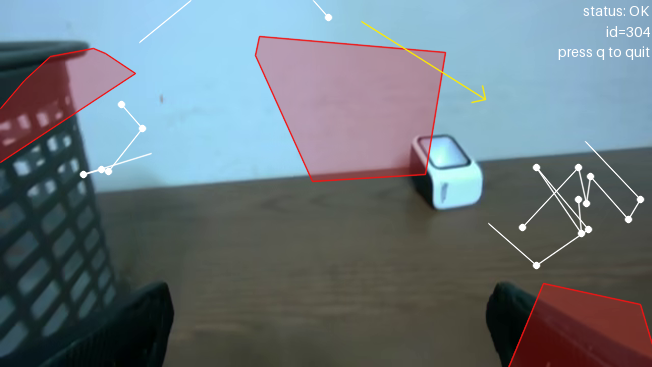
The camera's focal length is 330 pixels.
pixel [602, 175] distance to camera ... 0.632 m.
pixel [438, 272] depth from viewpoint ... 0.413 m.
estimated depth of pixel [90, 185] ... 0.287 m.
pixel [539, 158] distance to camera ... 0.698 m.
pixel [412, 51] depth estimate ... 0.562 m.
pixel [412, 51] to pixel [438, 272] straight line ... 0.368 m.
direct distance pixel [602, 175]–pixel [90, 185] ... 0.815 m.
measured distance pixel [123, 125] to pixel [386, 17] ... 0.475 m.
